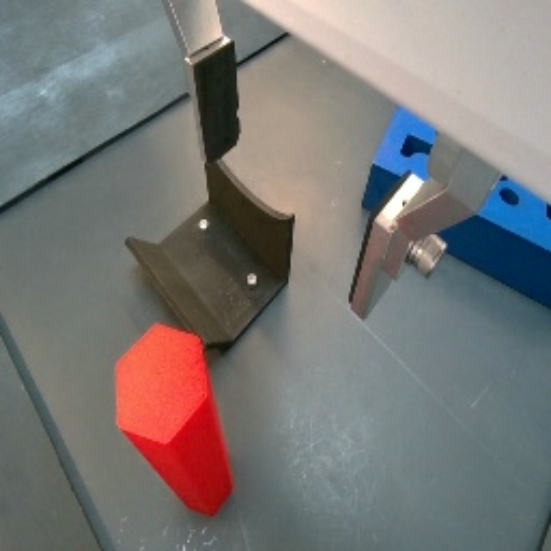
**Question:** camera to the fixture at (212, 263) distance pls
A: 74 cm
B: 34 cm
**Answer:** B

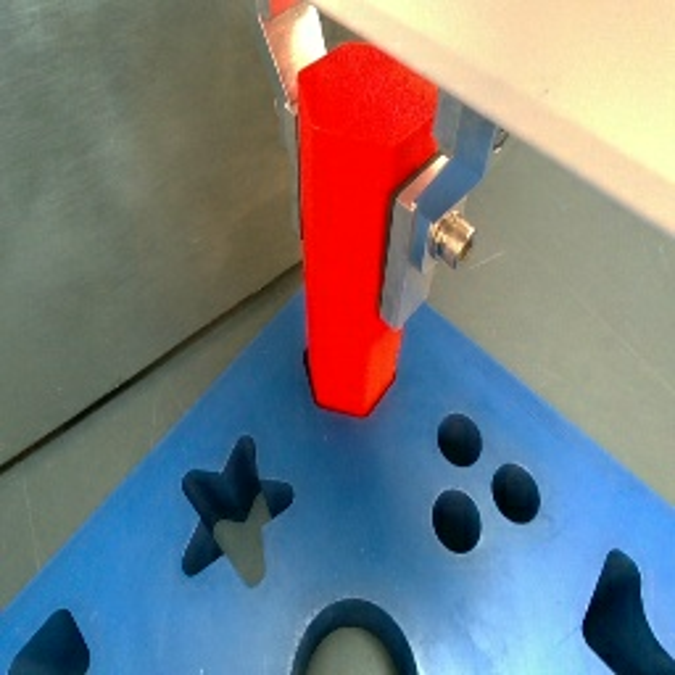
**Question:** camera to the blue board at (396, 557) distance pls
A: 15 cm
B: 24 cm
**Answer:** A

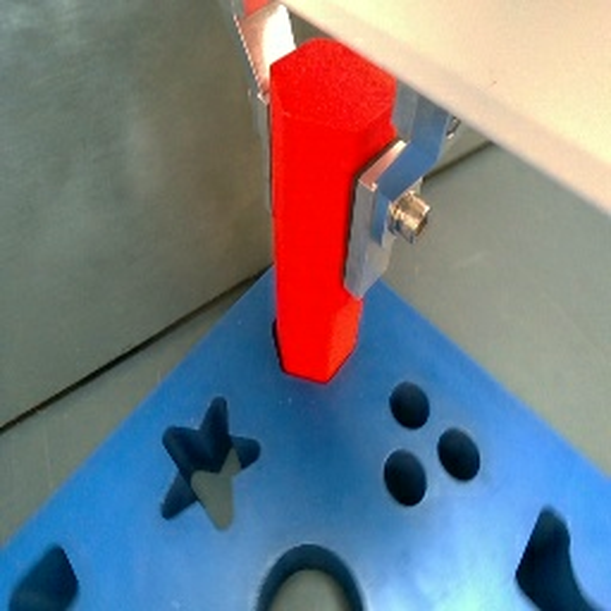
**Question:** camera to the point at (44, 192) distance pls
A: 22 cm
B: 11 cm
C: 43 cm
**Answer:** A

